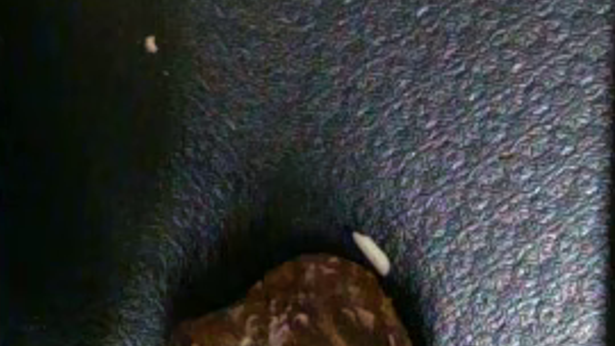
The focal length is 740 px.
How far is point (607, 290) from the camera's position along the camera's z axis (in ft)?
0.34

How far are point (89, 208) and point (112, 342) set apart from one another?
2.0cm

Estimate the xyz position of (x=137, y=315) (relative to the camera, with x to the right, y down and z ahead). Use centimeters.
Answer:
(-2.4, 2.0, 10.5)

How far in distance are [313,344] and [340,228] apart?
1.7cm

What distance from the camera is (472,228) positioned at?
0.10m

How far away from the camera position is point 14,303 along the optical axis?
0.342 feet

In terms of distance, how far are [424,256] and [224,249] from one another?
1.09 inches

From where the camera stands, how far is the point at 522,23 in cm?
9.7

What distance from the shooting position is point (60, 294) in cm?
10.4

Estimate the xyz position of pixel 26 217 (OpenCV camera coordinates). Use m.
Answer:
(-0.039, 0.006, 0.101)

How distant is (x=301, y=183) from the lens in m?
0.10

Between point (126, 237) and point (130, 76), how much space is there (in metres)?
0.02

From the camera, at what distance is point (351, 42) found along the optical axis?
0.10 meters

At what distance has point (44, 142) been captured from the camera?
0.10 m

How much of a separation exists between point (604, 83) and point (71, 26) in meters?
0.07

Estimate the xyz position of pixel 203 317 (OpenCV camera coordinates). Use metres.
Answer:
(-0.014, 0.020, 0.102)

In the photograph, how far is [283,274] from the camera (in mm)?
101
